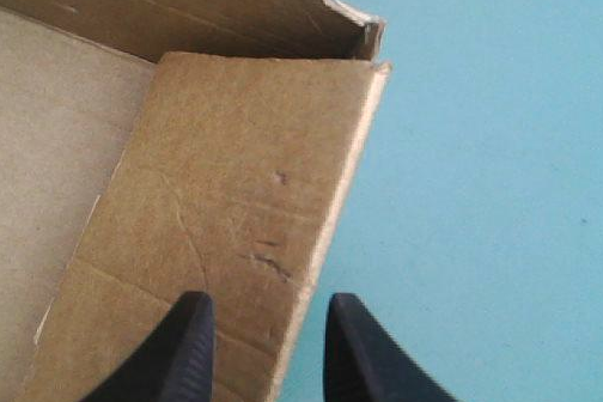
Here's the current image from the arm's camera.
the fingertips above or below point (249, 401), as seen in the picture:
above
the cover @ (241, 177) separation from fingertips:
47 mm
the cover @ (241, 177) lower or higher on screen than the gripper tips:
higher
